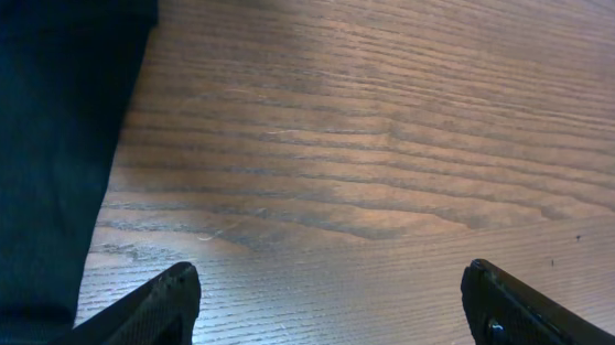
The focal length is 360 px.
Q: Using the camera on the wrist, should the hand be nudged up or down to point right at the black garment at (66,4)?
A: Should be up.
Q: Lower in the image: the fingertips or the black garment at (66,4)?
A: In the image, the fingertips appear lower than the black garment at (66,4).
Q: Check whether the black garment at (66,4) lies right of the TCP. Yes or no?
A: No
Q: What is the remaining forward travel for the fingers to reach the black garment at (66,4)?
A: It's 4.4 inches.
